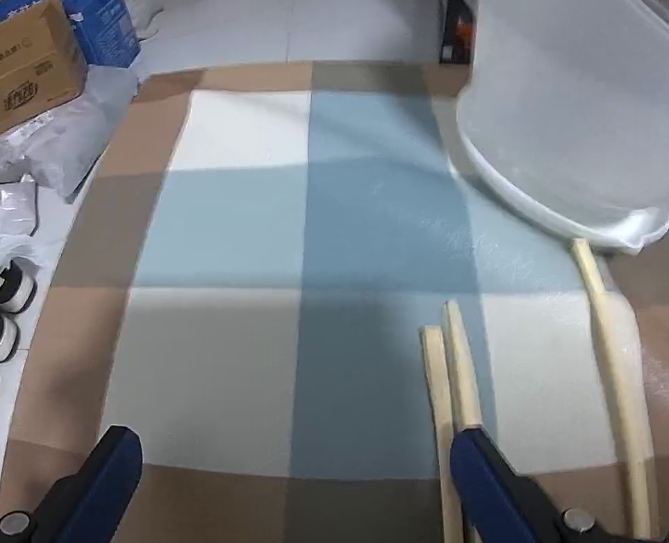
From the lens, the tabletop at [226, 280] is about 14.8 centimeters away.
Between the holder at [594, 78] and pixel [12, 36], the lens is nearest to the holder at [594, 78].
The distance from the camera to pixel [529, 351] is 13.3 centimeters.
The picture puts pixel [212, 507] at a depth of 10.6 centimeters.
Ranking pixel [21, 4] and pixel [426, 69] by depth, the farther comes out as pixel [21, 4].
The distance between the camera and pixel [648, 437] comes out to 11.2 centimeters.
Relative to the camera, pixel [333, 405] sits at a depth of 12.4 centimeters.
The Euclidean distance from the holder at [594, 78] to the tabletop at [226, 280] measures 13.9 centimeters.
